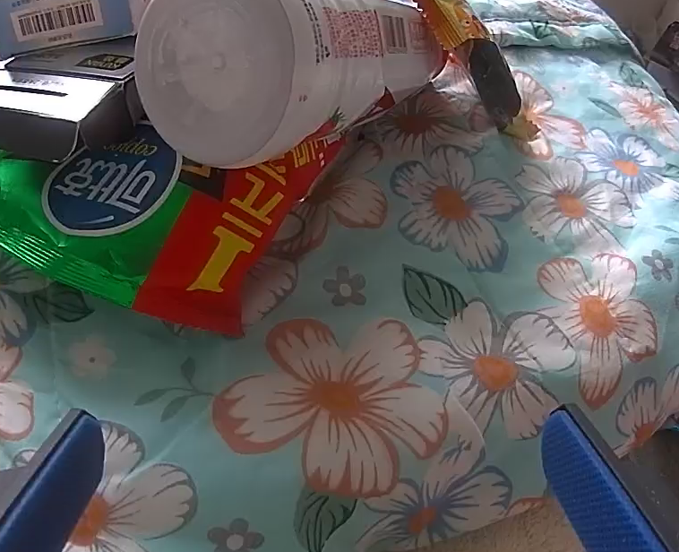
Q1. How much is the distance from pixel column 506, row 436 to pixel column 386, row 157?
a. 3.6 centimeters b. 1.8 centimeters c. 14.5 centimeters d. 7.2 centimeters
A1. c.

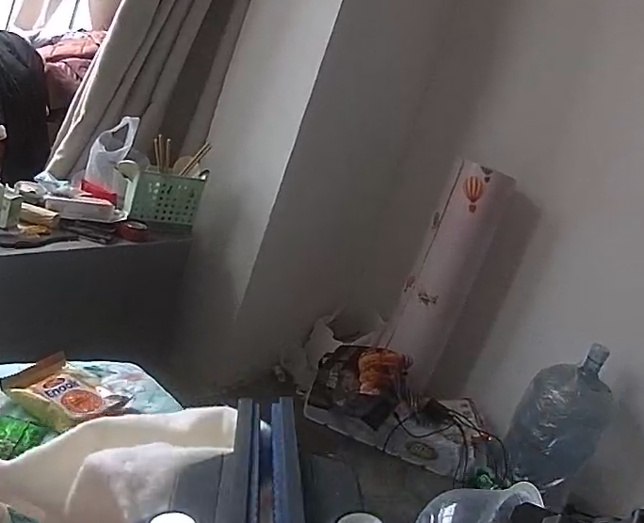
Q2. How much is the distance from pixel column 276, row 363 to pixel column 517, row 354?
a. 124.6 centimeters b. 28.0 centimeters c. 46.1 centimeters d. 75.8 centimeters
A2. d.

